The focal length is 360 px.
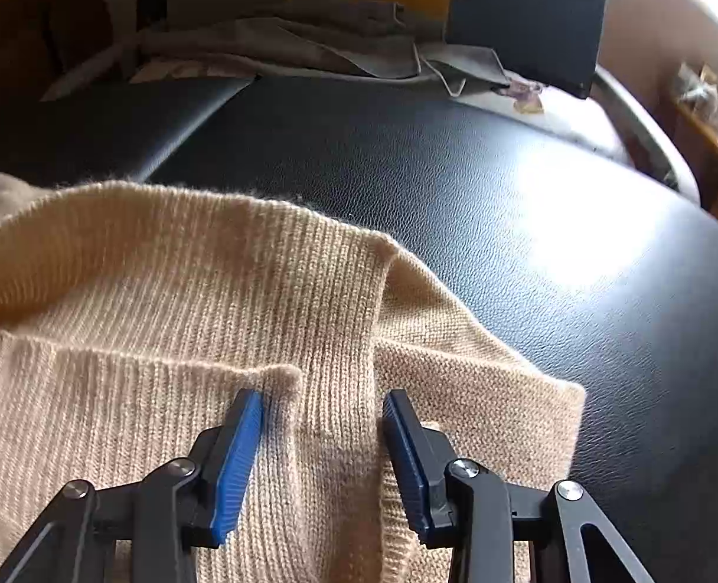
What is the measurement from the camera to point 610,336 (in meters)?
0.215

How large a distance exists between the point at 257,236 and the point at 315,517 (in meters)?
0.121

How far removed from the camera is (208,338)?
147 millimetres

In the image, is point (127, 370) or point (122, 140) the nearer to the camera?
point (127, 370)

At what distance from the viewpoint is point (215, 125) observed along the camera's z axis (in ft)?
1.092

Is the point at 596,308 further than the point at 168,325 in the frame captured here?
Yes

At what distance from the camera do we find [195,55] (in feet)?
2.106

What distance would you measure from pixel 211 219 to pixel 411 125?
0.262 meters

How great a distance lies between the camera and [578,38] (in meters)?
0.611

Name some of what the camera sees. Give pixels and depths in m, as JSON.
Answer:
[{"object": "black leather table", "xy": [587, 219], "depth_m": 0.285}, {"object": "cream sweater", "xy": [132, 314], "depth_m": 0.148}]

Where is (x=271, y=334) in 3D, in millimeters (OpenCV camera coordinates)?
(-37, 18, 151)

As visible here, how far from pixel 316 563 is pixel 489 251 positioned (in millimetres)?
221

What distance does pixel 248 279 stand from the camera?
16.0 cm

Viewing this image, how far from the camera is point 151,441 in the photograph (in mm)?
115

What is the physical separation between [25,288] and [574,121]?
2.767 feet

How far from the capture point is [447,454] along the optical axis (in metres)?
0.093

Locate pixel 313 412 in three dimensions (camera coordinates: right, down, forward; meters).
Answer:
(-0.017, 0.046, 0.133)

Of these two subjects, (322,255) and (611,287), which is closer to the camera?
(322,255)
